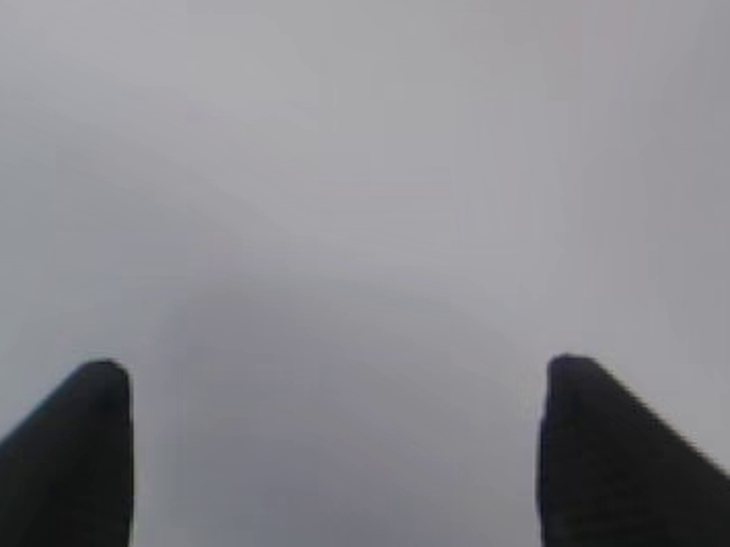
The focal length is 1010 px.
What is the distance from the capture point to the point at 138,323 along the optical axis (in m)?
0.261

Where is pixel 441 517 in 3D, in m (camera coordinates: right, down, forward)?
(0.020, 0.066, 0.287)

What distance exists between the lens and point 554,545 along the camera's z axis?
4.65 inches

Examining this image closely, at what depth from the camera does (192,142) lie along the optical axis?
25.7cm

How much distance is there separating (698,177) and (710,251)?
2.1 centimetres

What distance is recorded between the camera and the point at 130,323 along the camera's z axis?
0.856 ft

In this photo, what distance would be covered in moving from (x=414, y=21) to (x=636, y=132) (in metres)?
0.070

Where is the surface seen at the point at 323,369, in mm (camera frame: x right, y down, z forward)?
(-11, 25, 273)

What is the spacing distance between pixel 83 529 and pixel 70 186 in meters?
0.166

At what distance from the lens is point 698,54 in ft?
0.925

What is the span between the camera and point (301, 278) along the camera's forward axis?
26.8 cm

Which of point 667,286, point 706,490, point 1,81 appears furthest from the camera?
point 667,286

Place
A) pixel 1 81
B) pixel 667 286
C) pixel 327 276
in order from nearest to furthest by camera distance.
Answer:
1. pixel 1 81
2. pixel 327 276
3. pixel 667 286

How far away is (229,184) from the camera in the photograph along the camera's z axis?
260 millimetres

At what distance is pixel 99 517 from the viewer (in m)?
0.105

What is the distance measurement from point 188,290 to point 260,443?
1.77 inches

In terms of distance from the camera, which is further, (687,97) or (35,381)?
(687,97)

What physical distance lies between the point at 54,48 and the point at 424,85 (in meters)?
0.096

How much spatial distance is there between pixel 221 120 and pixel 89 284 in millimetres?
54

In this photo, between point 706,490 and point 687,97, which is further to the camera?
point 687,97

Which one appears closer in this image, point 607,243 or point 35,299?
point 35,299

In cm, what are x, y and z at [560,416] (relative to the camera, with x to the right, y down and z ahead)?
(2.1, 1.5, 11.3)

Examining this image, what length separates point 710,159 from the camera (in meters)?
0.287
